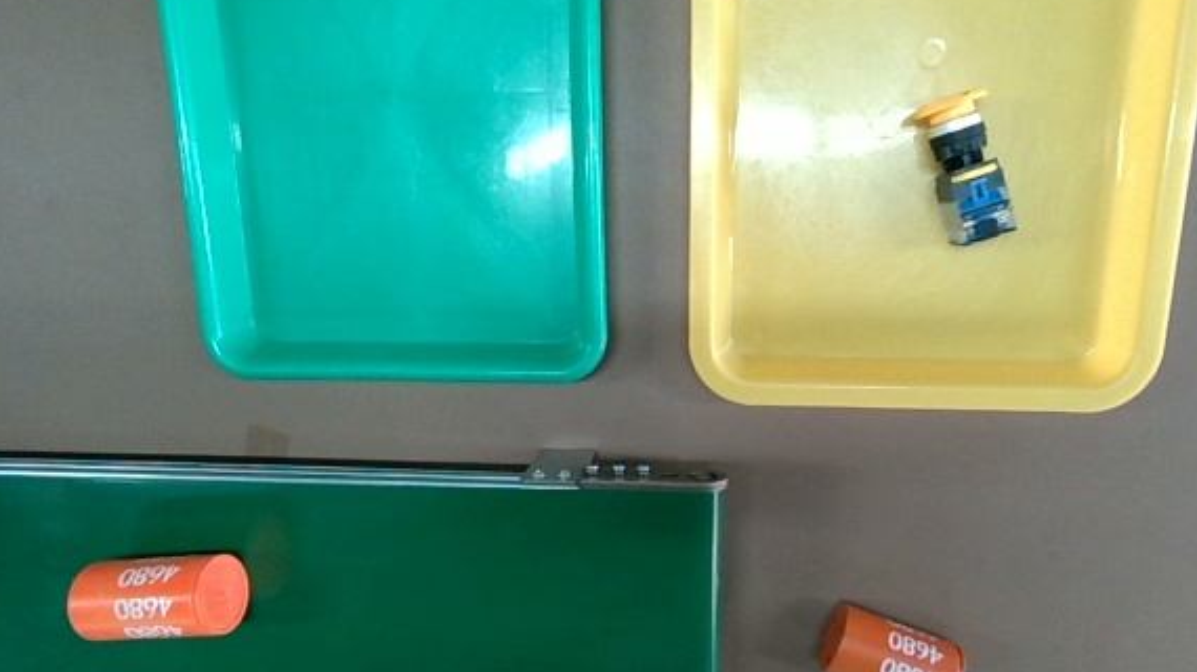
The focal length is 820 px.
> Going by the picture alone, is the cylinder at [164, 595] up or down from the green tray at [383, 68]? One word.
down
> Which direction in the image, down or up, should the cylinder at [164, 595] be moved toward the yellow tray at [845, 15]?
up
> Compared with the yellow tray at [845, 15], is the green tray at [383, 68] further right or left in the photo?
left
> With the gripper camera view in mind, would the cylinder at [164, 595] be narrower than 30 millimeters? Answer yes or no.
no
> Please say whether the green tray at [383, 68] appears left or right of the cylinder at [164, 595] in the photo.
right
